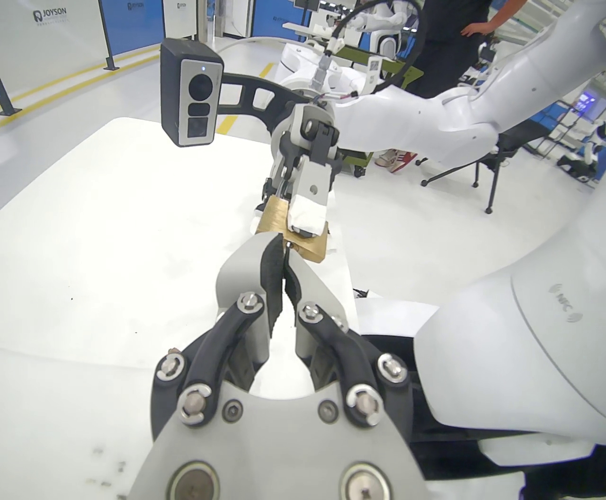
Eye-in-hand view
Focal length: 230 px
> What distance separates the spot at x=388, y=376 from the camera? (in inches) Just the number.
2.7
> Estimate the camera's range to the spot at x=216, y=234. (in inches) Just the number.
15.2
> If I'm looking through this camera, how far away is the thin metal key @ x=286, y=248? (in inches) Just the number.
5.1
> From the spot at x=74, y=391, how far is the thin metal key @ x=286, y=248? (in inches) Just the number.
10.7
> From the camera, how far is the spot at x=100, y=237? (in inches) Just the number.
13.2
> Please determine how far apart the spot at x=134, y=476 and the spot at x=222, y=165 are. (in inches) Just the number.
20.8
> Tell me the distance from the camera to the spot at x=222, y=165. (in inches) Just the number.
20.6
